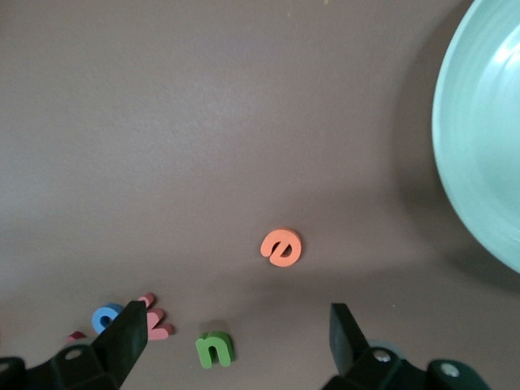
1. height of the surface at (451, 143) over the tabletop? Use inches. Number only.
0.6
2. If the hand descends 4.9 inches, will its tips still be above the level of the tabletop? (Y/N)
N.
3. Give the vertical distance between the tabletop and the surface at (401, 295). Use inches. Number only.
0.0
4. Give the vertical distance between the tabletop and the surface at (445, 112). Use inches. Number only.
0.9
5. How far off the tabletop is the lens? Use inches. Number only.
8.3
